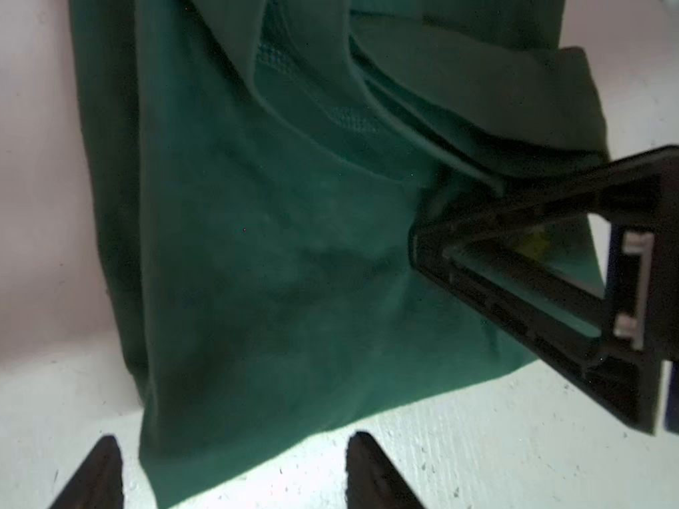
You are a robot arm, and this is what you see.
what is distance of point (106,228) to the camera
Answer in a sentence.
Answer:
The camera's distance to point (106,228) comes out to 13.9 cm.
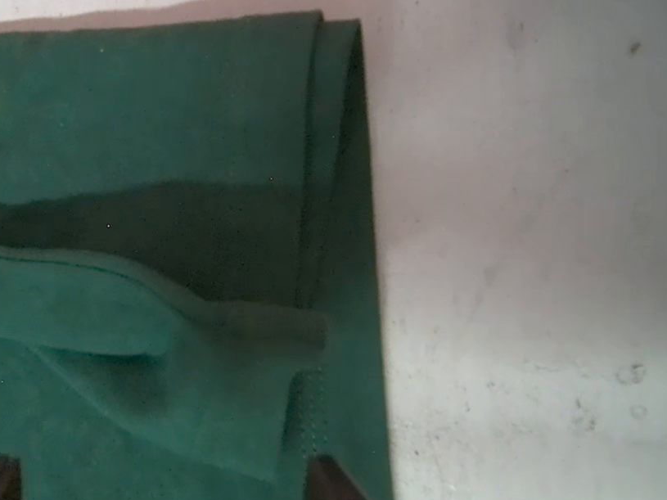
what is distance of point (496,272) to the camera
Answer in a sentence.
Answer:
The camera's distance to point (496,272) comes out to 16.6 cm.
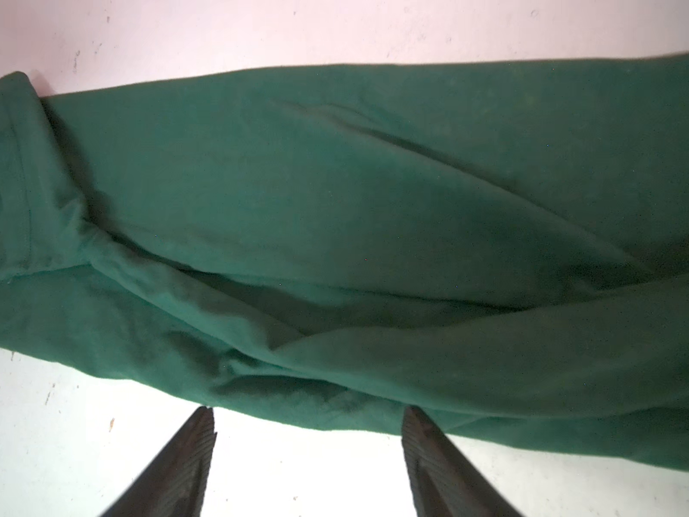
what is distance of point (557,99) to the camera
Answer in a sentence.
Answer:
The camera's distance to point (557,99) comes out to 18.3 cm.
